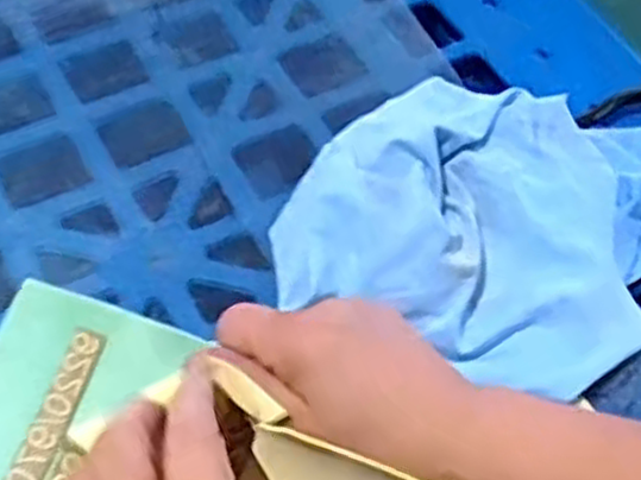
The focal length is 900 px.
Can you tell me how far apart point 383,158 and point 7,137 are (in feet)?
0.699

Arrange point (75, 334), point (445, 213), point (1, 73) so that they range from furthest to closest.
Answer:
1. point (1, 73)
2. point (445, 213)
3. point (75, 334)

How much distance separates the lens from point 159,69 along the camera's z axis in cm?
53.8

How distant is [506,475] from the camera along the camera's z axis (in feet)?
1.061

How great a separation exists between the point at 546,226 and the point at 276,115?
171mm

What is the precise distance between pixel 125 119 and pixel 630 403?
1.023 feet

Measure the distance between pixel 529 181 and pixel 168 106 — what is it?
211mm

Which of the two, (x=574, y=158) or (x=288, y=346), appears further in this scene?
(x=574, y=158)

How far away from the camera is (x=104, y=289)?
1.493ft

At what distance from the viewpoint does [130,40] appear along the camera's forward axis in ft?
1.792

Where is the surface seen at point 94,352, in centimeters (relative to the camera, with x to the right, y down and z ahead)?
(-9.9, 4.9, 39.9)

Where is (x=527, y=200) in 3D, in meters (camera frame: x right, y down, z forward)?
(0.105, -0.020, 0.452)

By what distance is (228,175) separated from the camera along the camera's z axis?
19.56 inches

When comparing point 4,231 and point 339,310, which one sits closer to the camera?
point 339,310

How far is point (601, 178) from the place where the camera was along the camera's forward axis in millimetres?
458

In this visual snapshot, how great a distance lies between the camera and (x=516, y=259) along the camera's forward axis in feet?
1.444

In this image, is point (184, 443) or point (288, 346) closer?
point (184, 443)

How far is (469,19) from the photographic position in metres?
0.580

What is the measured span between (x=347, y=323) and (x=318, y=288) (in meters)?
0.066

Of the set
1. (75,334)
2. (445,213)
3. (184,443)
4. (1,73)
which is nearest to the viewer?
(184,443)

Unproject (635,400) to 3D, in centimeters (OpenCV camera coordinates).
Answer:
(14.9, 7.6, 42.0)

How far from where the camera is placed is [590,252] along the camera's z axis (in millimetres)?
442

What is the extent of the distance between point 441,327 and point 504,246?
57 mm
